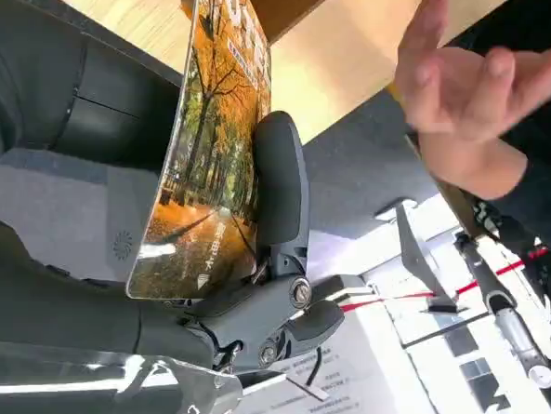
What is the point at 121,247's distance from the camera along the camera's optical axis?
1217 mm

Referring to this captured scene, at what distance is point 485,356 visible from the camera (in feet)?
16.257

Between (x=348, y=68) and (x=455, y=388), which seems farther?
(x=455, y=388)

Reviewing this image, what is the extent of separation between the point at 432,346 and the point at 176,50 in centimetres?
572.3

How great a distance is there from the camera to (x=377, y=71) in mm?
532

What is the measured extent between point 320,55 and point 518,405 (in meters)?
5.607

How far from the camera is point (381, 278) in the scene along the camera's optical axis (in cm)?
561.2

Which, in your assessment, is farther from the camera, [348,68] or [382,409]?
[382,409]

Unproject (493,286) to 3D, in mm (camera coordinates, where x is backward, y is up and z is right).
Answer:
(-1644, -319, 879)

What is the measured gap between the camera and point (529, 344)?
1.559 meters

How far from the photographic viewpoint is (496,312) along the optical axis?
5.305 feet

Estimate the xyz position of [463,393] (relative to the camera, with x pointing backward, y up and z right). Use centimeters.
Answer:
(-500.5, -232.0, 232.4)

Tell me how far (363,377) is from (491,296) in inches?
141.25

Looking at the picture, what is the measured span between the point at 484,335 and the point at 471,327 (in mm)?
168

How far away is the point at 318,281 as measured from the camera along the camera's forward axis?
16.606 feet

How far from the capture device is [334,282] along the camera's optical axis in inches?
202.89

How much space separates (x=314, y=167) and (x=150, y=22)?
81.59 inches

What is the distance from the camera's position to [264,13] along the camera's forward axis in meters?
0.243

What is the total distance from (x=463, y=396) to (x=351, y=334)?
1.589 meters

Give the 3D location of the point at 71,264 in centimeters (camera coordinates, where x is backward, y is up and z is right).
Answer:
(-225.8, -33.2, -118.0)
